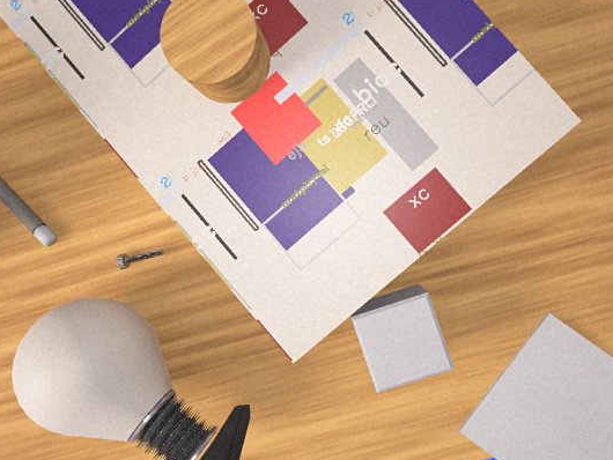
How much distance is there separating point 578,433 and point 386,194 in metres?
0.138

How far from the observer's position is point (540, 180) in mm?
206

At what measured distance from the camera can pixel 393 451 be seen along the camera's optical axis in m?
0.213

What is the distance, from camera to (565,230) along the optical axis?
0.205 m

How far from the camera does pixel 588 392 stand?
0.663 ft

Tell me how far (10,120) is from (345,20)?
16.9cm

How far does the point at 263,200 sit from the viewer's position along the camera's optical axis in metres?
0.185

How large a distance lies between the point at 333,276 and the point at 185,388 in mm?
98

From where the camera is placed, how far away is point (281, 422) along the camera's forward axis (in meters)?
0.219

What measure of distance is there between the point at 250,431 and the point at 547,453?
0.441 ft

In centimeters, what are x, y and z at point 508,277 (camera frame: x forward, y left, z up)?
(20.8, -9.1, -2.2)

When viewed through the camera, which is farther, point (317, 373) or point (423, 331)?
point (317, 373)

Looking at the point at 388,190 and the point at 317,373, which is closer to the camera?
the point at 388,190

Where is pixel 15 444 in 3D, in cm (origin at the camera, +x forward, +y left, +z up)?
(23.3, 14.2, -10.5)

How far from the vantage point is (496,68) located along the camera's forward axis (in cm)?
17.5

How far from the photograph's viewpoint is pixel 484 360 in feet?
0.686
